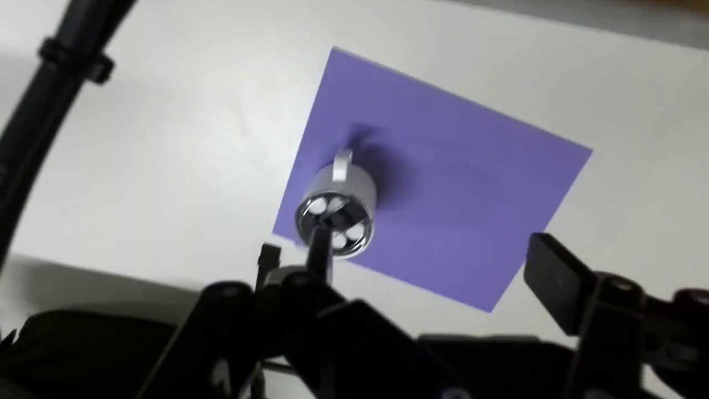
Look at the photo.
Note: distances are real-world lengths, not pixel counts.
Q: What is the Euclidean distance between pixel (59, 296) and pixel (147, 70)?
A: 15.7 in or so.
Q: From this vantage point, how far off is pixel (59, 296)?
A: Depth: 24.9 in.
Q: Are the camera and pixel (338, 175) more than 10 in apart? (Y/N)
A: Y
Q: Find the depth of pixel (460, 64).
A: That's 17.8 in.
